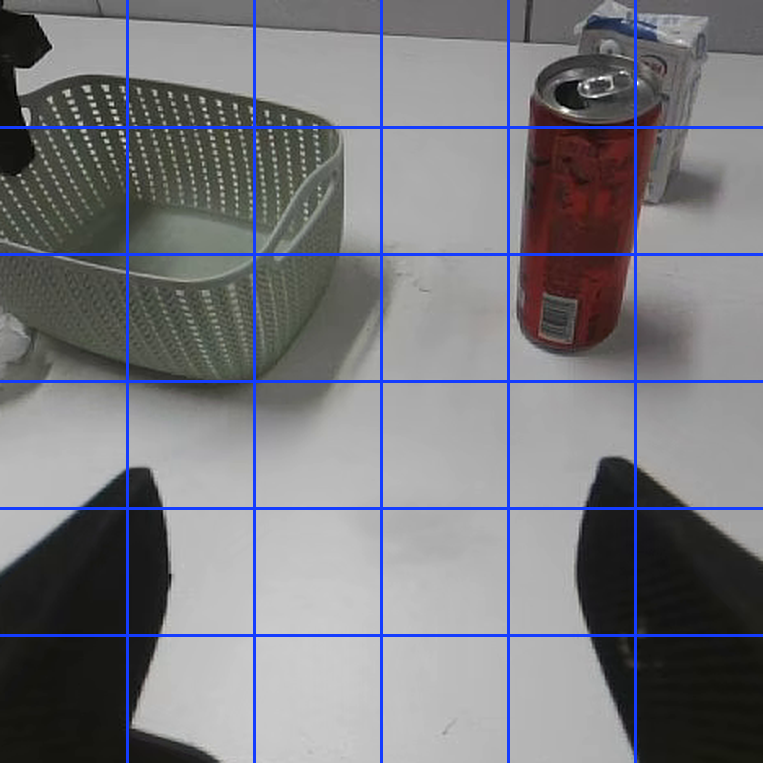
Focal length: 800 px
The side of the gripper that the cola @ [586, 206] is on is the right.
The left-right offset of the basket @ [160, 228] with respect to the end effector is 0.13 meters left.
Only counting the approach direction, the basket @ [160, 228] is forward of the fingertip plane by 0.41 meters.
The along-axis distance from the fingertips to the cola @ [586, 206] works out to 0.25 meters.
